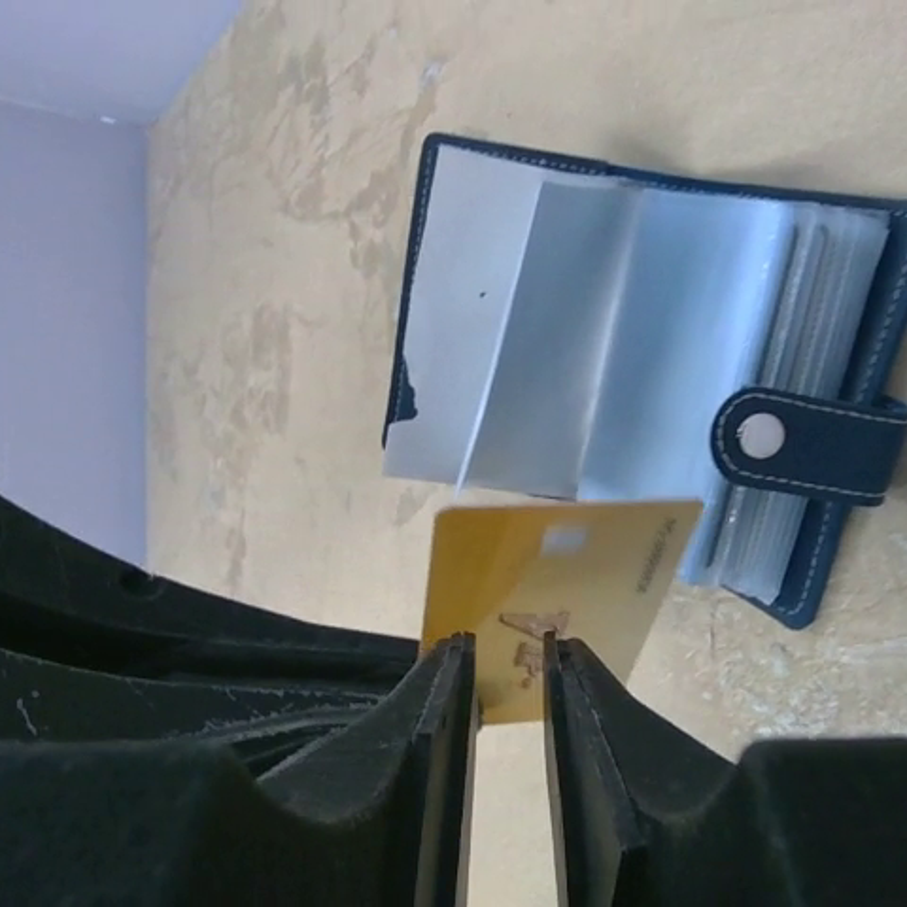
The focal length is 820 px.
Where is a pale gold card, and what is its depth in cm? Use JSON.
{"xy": [543, 567], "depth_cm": 16.9}
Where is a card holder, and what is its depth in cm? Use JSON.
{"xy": [581, 259], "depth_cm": 22.0}
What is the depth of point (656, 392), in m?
0.218
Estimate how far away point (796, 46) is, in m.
0.208
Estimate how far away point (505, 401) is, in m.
0.224
